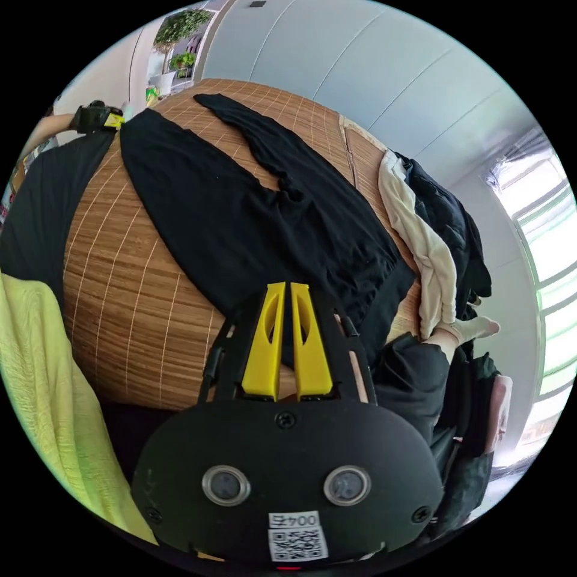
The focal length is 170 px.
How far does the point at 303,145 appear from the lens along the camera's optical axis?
0.45 metres

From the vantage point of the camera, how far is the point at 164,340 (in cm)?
22.0

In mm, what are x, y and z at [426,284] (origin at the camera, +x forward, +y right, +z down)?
(481, 484, -34)

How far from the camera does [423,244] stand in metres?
0.48

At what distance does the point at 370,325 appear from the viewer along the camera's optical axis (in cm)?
34.4

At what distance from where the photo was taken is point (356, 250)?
15.17 inches

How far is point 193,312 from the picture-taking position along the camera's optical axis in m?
0.25

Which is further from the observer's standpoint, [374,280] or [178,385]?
[374,280]

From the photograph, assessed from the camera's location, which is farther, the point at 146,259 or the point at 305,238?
the point at 305,238

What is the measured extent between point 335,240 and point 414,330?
1.335ft

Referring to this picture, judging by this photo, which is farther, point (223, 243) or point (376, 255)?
point (376, 255)

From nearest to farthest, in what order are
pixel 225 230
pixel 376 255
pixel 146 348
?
pixel 146 348 < pixel 225 230 < pixel 376 255

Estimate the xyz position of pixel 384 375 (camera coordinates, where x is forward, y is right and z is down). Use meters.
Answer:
(0.317, 0.212, 0.183)

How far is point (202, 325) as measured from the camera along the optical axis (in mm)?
248

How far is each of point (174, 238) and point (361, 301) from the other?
396 millimetres

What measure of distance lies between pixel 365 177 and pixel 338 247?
463mm

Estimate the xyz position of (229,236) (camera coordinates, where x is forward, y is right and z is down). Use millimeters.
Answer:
(289, -112, -106)

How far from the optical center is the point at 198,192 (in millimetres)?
284

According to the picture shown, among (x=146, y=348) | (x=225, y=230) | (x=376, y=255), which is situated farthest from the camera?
(x=376, y=255)

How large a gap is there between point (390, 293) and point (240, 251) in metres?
0.38

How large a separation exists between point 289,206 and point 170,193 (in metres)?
0.26

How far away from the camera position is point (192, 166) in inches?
11.34

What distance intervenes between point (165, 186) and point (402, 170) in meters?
1.22
